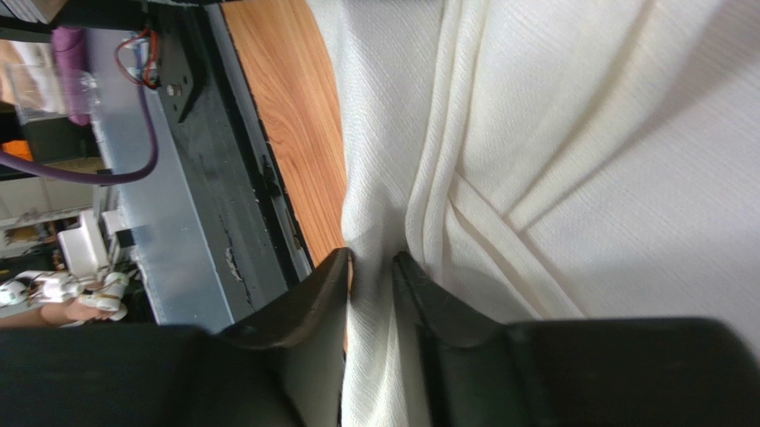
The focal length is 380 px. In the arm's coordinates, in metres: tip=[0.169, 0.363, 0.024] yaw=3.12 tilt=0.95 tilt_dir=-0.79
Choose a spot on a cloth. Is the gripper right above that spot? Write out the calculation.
Cloth: at (550, 119)
Going straight down, the gripper lands at: (395, 247)
Gap right in the picture: about 0.059 m
Gap up in the picture: about 0.053 m
Picture right, in the arm's axes = (cos(yaw), sin(yaw)) = (cos(3.12), sin(3.12)) = (-1.000, 0.022)
Picture up, in the arm's axes = (-sin(yaw), cos(yaw)) = (-0.022, -1.000)
Move = gap right * picture right + gap up * picture up = 0.059 * (-1.000, 0.022) + 0.053 * (-0.022, -1.000) = (-0.060, -0.052) m
New position = tip + move = (0.169, 0.363) + (-0.060, -0.052) = (0.109, 0.311) m
Length of the move = sqrt((-0.060)^2 + (-0.052)^2) = 0.079 m
Lined up (within 0.02 m)? 0.079 >= 0.02, so no
